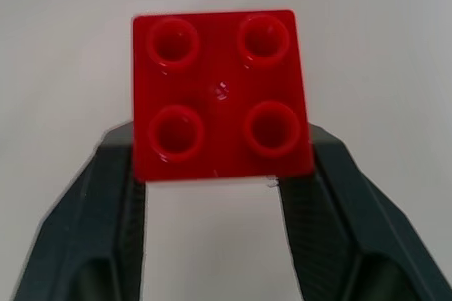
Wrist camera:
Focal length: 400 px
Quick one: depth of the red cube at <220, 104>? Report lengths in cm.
7.1 centimeters

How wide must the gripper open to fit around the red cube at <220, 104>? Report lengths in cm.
3.1 centimeters

